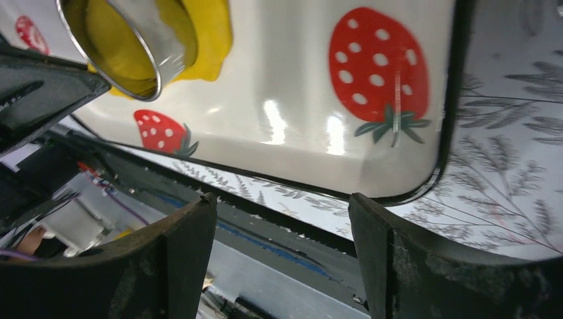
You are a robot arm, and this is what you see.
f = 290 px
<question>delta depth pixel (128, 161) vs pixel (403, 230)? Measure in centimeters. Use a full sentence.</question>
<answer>Taking pixel (403, 230) as the reference, pixel (128, 161) is farther away by 27.7 centimetres.</answer>
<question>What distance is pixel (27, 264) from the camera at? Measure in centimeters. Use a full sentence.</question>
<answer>The image puts pixel (27, 264) at a depth of 4.4 centimetres.</answer>
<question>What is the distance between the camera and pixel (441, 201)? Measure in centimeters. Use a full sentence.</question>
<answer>The range from the camera to pixel (441, 201) is 15.5 centimetres.</answer>
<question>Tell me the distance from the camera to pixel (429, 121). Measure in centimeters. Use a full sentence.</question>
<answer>The distance from the camera to pixel (429, 121) comes out to 12.6 centimetres.</answer>
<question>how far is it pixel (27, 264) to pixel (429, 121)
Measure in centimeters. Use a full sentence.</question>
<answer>The distance from pixel (27, 264) to pixel (429, 121) is 13.6 centimetres.</answer>
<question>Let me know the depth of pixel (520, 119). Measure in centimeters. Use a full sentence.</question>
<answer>Pixel (520, 119) has a depth from the camera of 10.8 centimetres.</answer>
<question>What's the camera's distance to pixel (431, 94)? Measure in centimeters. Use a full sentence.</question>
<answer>In camera coordinates, pixel (431, 94) has a depth of 11.7 centimetres.</answer>
